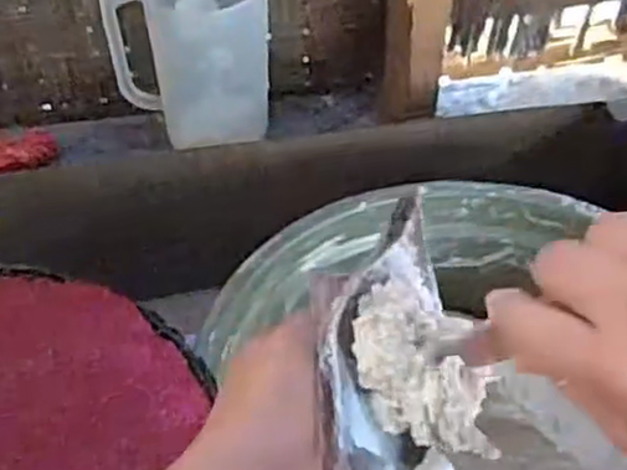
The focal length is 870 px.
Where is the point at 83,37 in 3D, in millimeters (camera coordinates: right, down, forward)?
(-224, -192, 842)

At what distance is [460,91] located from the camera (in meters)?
0.95

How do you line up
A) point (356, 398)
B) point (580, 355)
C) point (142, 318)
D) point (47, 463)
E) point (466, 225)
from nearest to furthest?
point (580, 355) → point (356, 398) → point (47, 463) → point (142, 318) → point (466, 225)

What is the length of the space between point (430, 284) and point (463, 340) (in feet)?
0.29

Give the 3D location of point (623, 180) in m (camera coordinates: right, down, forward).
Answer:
(0.270, -0.046, 0.793)

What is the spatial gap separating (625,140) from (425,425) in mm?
526

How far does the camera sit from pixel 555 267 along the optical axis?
30.5cm

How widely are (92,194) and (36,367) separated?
1.059 feet

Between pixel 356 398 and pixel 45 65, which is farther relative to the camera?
pixel 45 65

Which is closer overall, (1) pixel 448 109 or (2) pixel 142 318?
(2) pixel 142 318

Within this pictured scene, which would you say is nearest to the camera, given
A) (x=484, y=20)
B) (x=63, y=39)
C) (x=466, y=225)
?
(x=466, y=225)

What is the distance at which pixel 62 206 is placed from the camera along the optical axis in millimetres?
849

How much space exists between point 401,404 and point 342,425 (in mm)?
28

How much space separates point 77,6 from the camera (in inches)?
32.09

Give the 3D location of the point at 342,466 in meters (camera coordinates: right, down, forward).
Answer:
(0.010, 0.086, 0.317)

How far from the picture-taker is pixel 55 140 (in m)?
0.87

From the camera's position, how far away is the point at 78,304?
594mm

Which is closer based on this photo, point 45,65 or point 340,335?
point 340,335

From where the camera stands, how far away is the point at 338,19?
0.88 metres

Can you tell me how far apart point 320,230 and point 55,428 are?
0.28 meters

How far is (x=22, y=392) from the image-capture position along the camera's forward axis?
21.87 inches

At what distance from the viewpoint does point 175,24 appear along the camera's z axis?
0.77 m

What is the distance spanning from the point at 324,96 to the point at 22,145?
316 mm
